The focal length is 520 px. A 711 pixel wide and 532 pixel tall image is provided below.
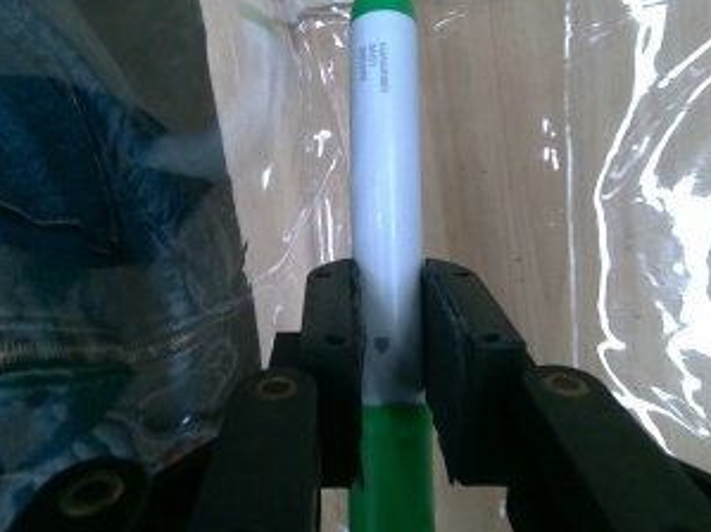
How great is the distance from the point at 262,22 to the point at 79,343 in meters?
0.143

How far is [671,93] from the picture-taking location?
0.627ft

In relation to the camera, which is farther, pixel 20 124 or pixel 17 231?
pixel 20 124

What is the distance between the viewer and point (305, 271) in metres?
0.211

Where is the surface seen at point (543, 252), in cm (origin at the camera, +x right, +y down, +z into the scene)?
(7.3, -0.5, 20.2)

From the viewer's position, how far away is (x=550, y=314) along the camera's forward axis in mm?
205

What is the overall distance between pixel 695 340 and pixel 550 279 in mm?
60

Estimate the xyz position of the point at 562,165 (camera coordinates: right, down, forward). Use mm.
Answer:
(78, -38, 198)

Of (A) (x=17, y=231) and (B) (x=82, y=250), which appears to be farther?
(B) (x=82, y=250)

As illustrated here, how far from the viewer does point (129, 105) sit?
0.261 metres

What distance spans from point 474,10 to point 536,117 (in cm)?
4.6

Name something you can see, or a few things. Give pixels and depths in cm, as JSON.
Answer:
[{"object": "marker", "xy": [386, 195], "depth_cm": 11.1}, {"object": "pouch", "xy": [674, 219], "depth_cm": 19.6}]

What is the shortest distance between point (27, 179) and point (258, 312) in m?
0.104

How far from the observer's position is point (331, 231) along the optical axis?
0.207m

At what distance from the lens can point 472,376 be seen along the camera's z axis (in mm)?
74

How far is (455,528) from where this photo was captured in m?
0.221

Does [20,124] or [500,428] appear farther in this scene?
[20,124]

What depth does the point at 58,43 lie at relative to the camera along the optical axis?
0.844 feet
